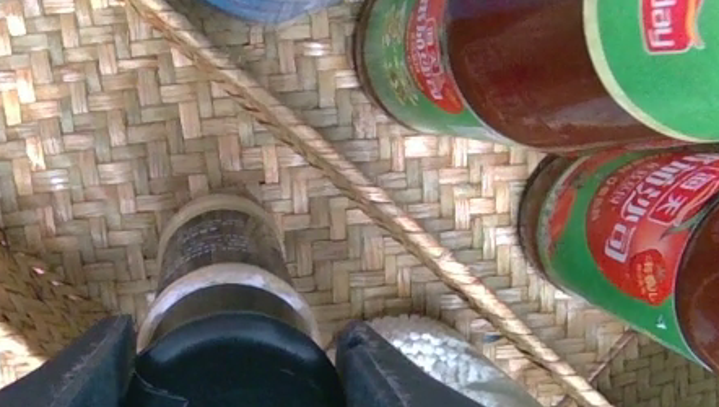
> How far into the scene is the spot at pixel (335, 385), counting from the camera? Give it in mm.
About 130 millimeters.
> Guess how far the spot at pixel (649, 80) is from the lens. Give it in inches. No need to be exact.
About 4 inches.
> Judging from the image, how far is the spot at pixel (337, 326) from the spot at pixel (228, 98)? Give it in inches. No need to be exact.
About 3 inches.
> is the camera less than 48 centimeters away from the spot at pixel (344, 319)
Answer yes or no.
Yes.
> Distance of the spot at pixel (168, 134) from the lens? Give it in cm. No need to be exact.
About 22 centimeters.
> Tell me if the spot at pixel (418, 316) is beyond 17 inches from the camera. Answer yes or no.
No.
